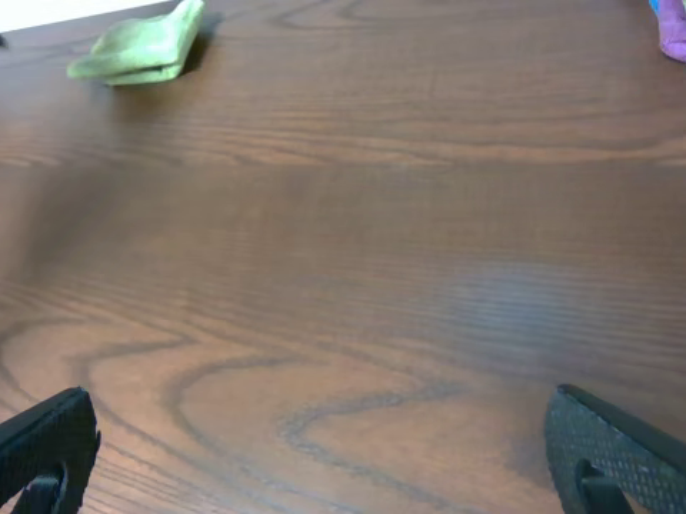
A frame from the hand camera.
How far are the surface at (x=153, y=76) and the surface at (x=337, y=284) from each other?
0.408 metres
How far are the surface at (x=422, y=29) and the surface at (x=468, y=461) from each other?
0.413 metres
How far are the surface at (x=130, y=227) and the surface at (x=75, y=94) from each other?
0.315 metres
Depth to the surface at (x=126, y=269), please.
0.405 metres
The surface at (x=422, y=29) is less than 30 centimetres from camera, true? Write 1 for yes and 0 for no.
0
